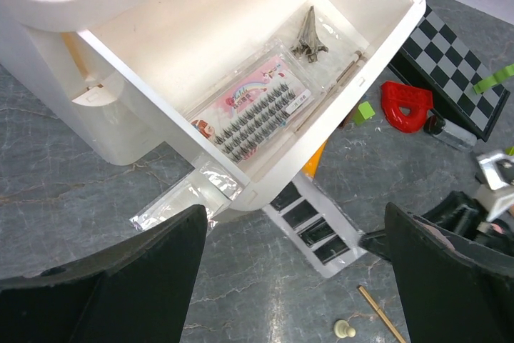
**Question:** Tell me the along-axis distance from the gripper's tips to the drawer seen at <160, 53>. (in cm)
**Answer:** 14.3 cm

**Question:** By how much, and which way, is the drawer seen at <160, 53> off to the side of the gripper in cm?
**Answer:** left by 10.5 cm

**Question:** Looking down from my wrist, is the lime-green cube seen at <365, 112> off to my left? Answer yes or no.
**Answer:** no

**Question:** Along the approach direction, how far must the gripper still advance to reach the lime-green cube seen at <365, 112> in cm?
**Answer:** 29.6 cm

